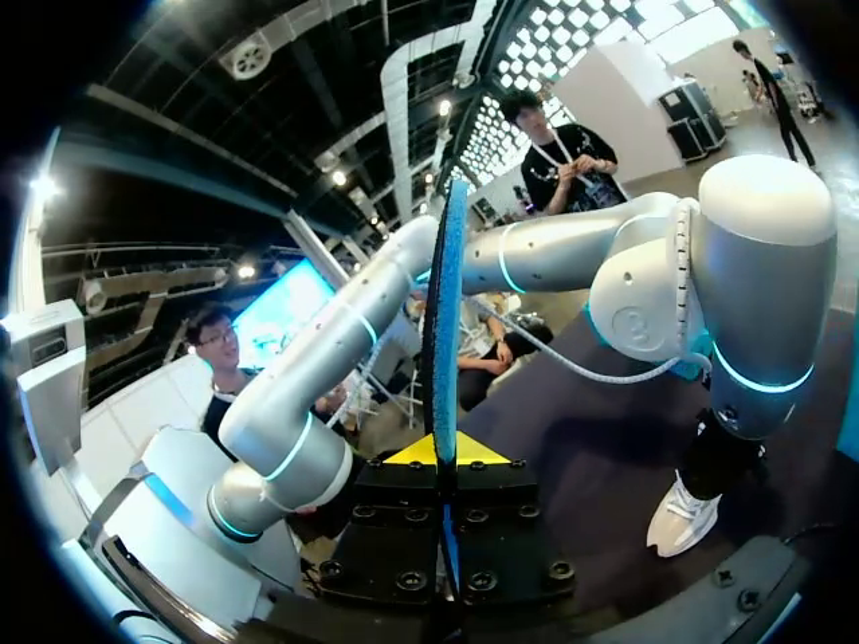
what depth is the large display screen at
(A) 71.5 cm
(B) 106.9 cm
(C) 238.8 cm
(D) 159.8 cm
D
